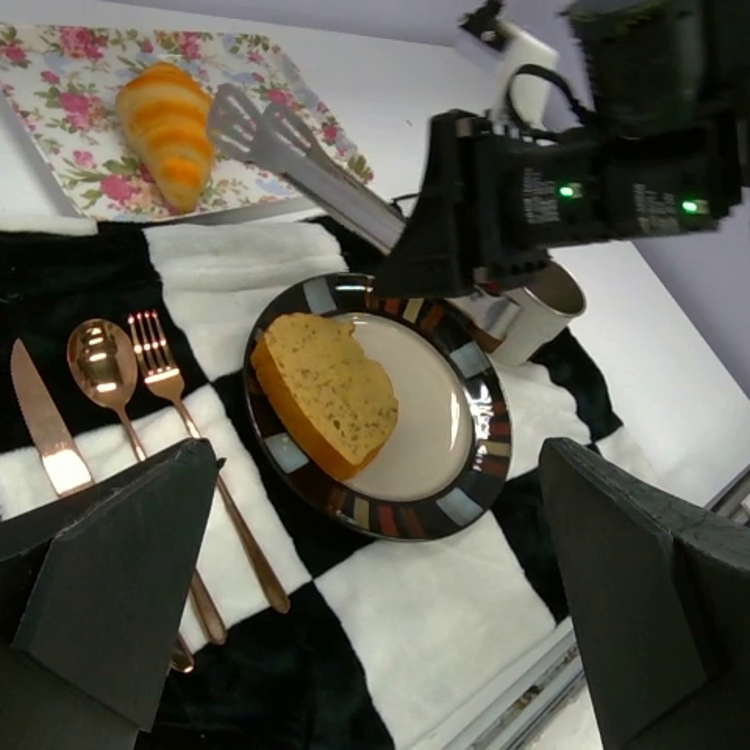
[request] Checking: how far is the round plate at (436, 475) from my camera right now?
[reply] 46.2 cm
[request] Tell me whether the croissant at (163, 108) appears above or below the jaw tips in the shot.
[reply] above
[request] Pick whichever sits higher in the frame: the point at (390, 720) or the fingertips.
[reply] the fingertips
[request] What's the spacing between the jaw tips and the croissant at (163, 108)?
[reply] 43.8 cm
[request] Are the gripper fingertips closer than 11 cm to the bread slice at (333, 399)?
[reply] no
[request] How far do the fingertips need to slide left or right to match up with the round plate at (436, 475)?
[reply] 3.5 cm right
